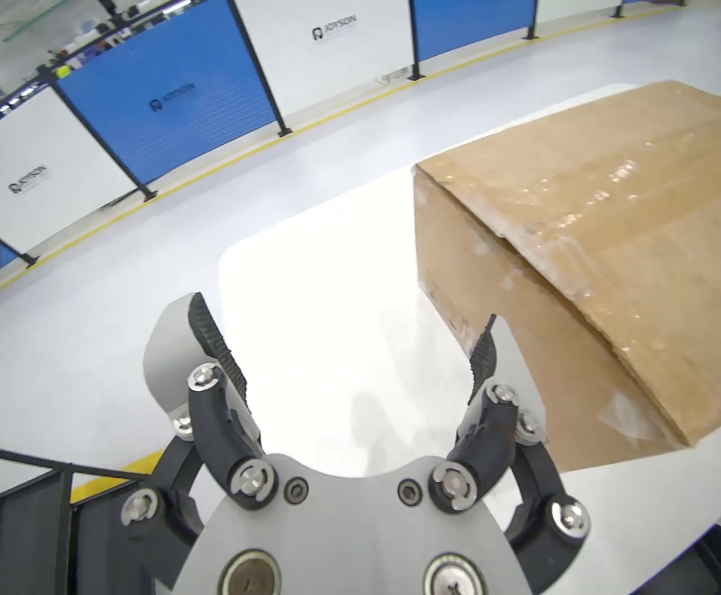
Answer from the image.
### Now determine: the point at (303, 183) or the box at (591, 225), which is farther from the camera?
The point at (303, 183).

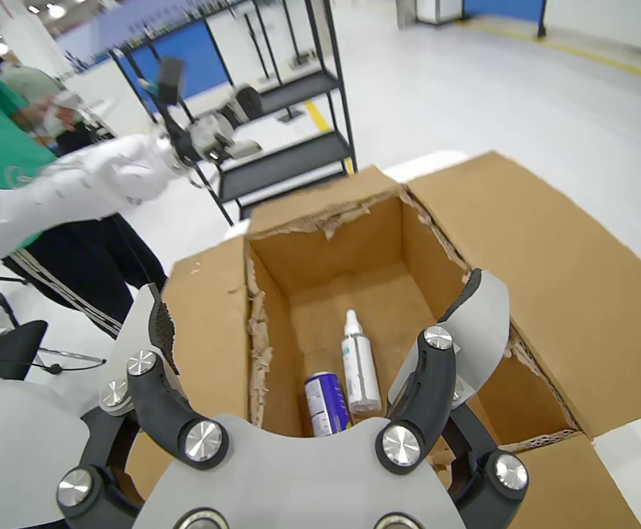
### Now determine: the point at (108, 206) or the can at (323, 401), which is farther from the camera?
The point at (108, 206).

